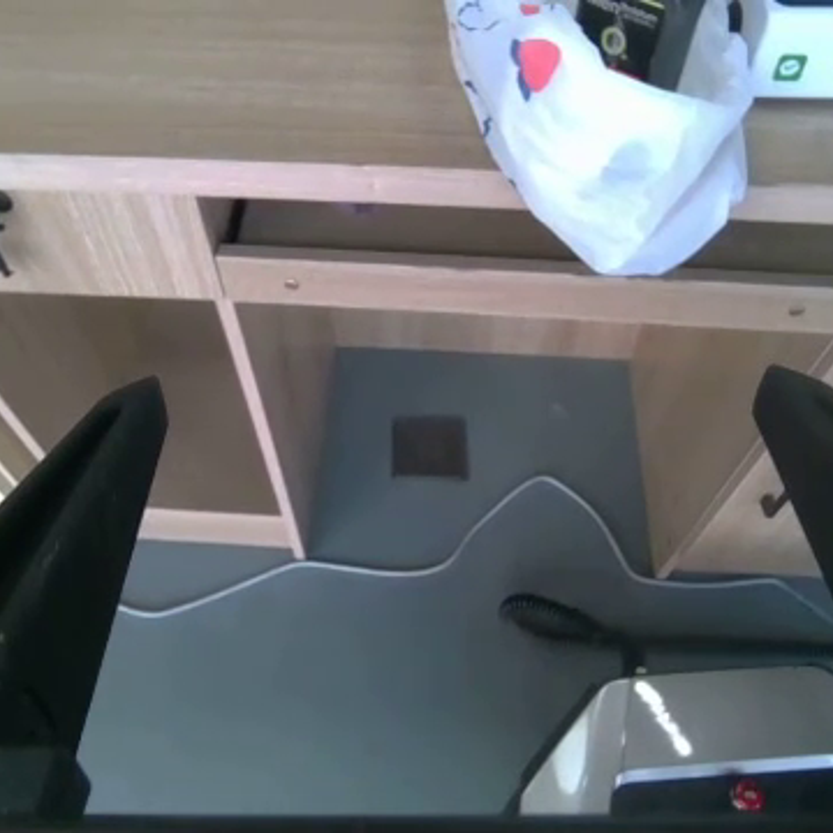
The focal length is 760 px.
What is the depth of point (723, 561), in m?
0.92
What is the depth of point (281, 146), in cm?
45.6
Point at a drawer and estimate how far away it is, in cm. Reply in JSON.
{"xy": [86, 244], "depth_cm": 53.1}
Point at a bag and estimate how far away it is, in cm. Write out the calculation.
Position in the image: (621, 151)
Endpoints: (599, 54), (599, 271)
Size in the image = 271 - 54 = 217 px
Actual size: about 10.4 cm
Depth = focal length * actual size / size in the image = 760 * 10.4 / 217 = 36.4 cm
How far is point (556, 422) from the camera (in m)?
1.11
